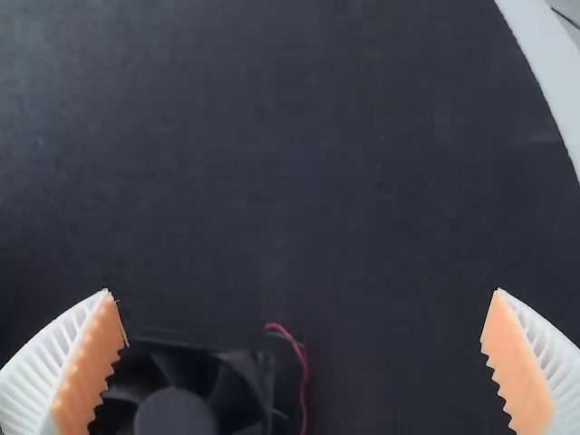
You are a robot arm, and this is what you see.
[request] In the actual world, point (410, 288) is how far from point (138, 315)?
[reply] 173 millimeters
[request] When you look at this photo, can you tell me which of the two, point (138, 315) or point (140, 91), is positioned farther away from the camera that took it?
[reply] point (140, 91)
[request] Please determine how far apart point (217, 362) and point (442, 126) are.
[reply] 266 millimeters
